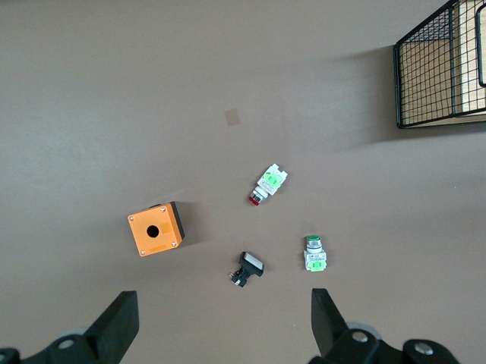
Q: Need the left-right offset of the orange box near 157,230 wrt the fingertips.
A: left by 14.6 cm
Q: Please estimate how far the orange box near 157,230 lies ahead of the gripper tips along its pointing axis.
A: 35.2 cm
